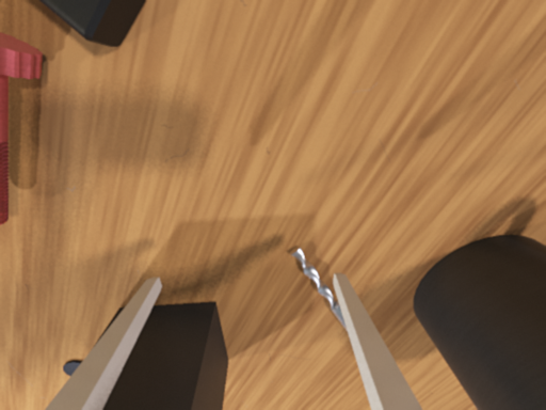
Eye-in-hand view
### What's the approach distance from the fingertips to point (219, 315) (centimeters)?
about 4.0 cm

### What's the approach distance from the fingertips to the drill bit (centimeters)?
about 3.7 cm

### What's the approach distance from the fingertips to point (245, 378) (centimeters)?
about 3.8 cm

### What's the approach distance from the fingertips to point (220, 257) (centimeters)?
about 4.1 cm

